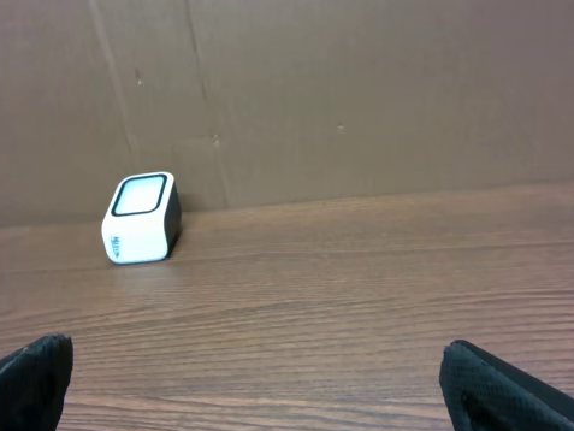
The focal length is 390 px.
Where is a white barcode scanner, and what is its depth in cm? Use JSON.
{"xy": [143, 217], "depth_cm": 52.3}
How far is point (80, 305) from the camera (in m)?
0.467
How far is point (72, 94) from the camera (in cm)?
63.2
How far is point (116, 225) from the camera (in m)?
0.526
